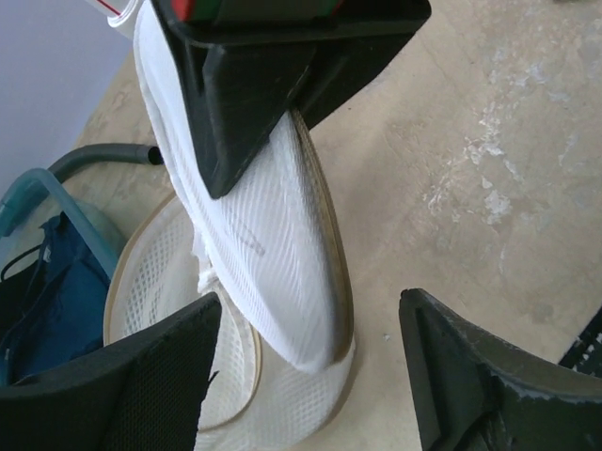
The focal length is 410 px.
[INFO] closer to viewer point (19, 349) vs point (242, 101): point (242, 101)
[INFO] point (471, 49) range from camera (inches): 12.4
[INFO] further back: point (490, 356) or point (12, 331): point (12, 331)
[INFO] Euclidean point (12, 331)–point (381, 418) (inches): 14.9
